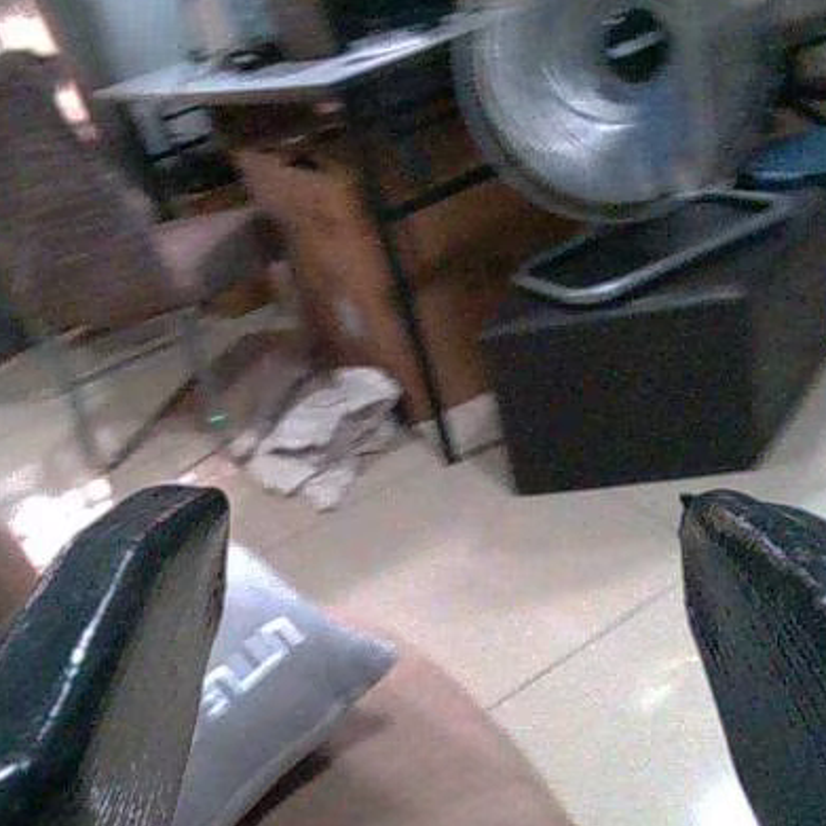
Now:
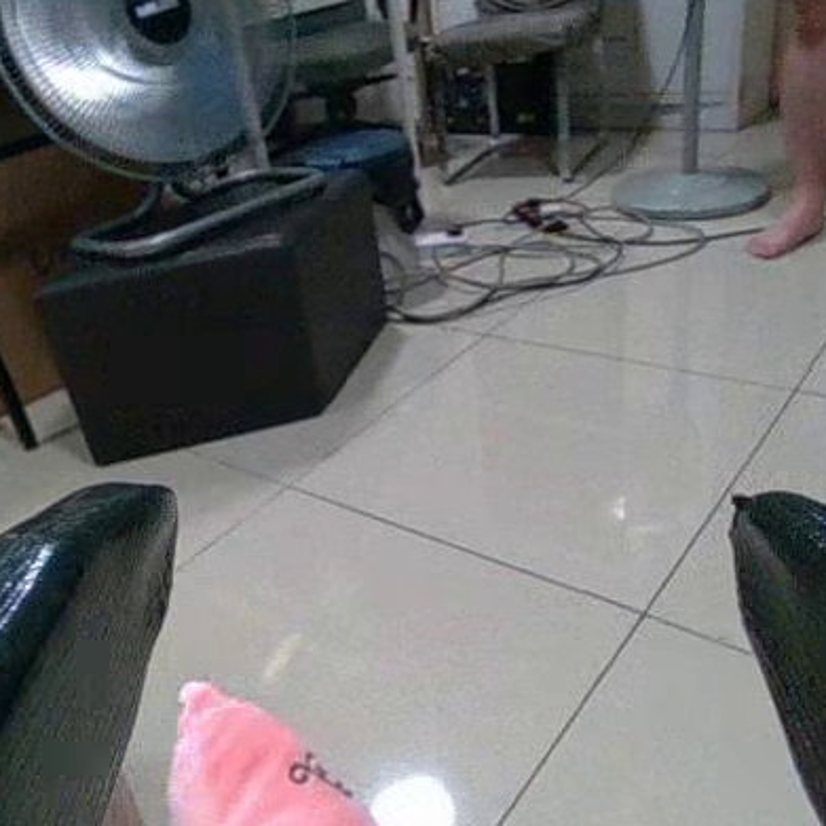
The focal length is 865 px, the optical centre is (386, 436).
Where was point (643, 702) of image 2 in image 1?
out of view
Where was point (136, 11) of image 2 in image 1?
[610, 52]
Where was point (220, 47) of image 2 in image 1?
[692, 83]
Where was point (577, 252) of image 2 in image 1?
out of view
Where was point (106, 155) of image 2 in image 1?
[562, 198]
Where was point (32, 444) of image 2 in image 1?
[453, 458]
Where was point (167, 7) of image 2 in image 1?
[643, 46]
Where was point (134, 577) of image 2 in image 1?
on the gripper
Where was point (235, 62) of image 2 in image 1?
[705, 90]
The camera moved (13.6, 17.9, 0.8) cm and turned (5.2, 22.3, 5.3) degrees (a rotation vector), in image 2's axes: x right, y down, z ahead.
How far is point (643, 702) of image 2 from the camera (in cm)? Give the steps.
Same point in image 1: out of view, so can't triangulate
Estimated depth ≈ 84.4 cm
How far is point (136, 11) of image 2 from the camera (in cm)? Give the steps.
Same point in image 1: (610, 52)
Lens distortion: small
With the camera's turn undone = (610, 52) rotated by (-5.2, -22.3, -5.3) degrees = (235, 146)
Disparity in y = 146 - 11 = 135 px
Pixels from centre = 146 - 436 = -290 px
Depth = (focal length × move down - pixels from centre × move ahead) / disparity = (865 × 17.9 - (-290) × 0.8) / 135 = (15483.5 - (-232)) / 135 = 15715.5 / 135 = 116.4 cm
